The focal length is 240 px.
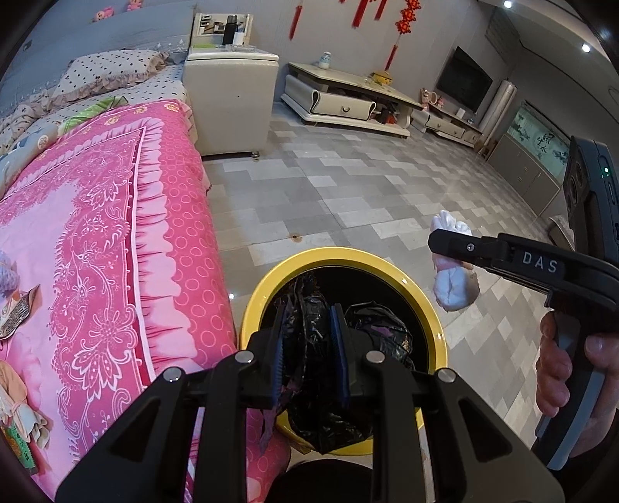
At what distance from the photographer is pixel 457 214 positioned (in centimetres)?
151.6

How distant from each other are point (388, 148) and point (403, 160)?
0.653 ft

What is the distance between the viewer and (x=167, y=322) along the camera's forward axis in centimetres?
17.1

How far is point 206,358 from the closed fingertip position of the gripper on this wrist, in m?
0.107

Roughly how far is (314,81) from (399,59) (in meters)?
1.537

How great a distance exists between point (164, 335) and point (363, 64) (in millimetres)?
2938

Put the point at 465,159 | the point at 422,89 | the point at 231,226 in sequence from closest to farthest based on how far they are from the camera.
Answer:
the point at 231,226, the point at 422,89, the point at 465,159

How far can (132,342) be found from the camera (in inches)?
5.69

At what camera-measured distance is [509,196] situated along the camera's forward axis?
2.560 meters

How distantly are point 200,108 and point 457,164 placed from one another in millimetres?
2804

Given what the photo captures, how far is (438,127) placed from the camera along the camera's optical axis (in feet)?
9.247

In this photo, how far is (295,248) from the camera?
0.930m

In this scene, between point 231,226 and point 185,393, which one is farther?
point 231,226

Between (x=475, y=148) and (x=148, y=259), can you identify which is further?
(x=475, y=148)

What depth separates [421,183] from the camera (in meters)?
1.635

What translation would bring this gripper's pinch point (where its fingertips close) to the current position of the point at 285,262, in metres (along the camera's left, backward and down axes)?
(0.031, -0.165, -0.020)

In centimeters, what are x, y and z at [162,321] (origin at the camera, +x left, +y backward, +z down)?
(12.7, -16.9, 6.0)

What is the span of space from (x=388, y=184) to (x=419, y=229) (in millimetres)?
398

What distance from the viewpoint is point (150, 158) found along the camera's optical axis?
0.973 ft

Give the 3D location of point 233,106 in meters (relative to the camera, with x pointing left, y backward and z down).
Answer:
(0.379, -0.969, -0.709)

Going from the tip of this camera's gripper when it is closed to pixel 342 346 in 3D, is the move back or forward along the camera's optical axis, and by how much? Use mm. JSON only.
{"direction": "back", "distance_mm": 49}

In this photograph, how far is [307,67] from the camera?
169.3 centimetres

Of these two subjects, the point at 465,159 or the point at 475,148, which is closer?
the point at 465,159

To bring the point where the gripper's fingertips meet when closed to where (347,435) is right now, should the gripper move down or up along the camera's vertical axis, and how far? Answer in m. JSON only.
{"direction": "down", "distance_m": 0.044}

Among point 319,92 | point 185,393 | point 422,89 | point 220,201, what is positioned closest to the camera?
point 185,393

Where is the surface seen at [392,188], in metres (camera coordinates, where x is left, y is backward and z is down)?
(-0.530, -1.443, -0.406)

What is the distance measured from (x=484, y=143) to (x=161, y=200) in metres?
5.135
